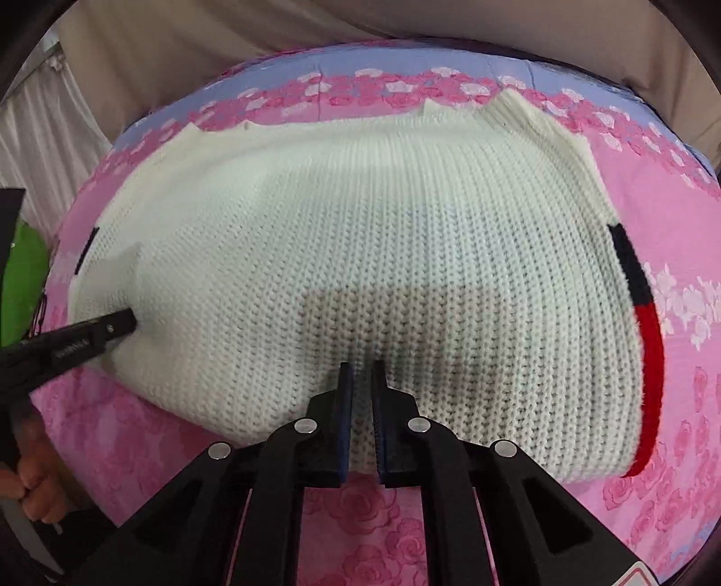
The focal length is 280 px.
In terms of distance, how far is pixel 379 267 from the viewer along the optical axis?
119 mm

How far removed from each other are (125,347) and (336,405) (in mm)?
159

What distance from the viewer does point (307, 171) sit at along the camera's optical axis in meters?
0.16

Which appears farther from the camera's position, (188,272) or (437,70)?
(437,70)

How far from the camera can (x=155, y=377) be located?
12.6 centimetres

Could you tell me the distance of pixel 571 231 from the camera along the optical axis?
10.7 cm

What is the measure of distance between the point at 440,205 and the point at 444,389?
0.09 meters

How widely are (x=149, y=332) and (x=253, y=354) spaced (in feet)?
0.27

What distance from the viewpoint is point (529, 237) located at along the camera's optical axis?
0.11m

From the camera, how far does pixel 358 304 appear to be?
0.377 ft

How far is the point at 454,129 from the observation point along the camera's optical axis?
16.6cm

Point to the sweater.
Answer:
[360, 235]

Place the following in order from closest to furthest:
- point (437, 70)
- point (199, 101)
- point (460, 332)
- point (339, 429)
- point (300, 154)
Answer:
point (339, 429), point (460, 332), point (300, 154), point (437, 70), point (199, 101)

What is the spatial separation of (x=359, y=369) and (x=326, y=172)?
4.54 inches

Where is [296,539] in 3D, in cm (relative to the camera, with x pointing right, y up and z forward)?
(-1.4, -5.1, 4.4)

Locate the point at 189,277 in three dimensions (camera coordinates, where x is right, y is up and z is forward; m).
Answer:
(-0.097, 0.014, 0.135)

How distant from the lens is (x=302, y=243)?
132 millimetres

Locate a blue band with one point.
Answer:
[405,62]

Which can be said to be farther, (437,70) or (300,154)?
(437,70)
